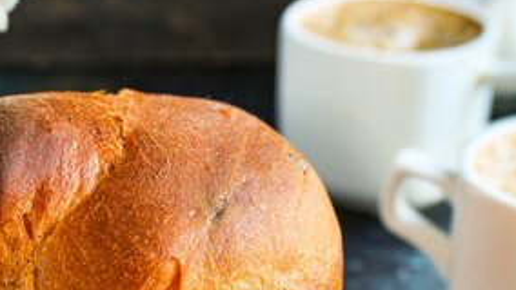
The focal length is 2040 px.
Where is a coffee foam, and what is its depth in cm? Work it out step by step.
Location: (391, 24)
Edge pixels: (302, 19), (482, 29)
Size in the image = √((482 - 302)² + (29 - 19)²) = 180 px
Physical size ≈ 5.6 cm
Depth = focal length · physical size / size in the image = 2040 · 5.6 / 180 = 63.5 cm
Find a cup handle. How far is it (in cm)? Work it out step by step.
Location: (409, 212)
Edge pixels: (406, 149), (446, 280)
Size in the image = √((446 - 406)² + (280 - 149)²) = 137 px
Physical size ≈ 3.8 cm
Depth = focal length · physical size / size in the image = 2040 · 3.8 / 137 = 56.6 cm
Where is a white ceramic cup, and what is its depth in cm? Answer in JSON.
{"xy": [389, 95], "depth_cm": 61.0}
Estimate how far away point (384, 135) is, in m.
0.615
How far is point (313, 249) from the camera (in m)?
0.435
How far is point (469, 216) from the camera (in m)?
0.527
